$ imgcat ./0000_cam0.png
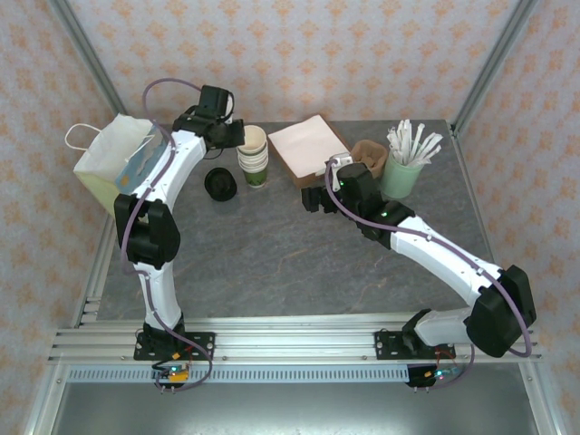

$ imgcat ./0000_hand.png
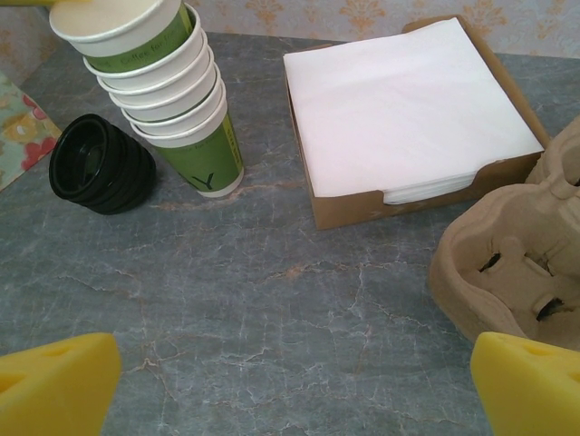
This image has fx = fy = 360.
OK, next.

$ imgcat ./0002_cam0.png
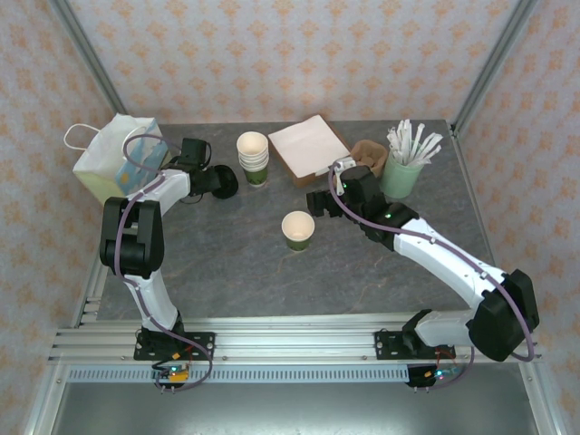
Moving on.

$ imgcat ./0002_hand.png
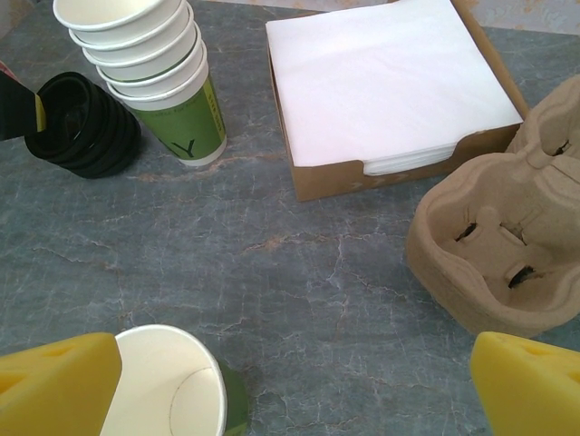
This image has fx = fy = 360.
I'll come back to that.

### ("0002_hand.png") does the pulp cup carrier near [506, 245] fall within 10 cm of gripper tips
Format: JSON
{"answer": false}

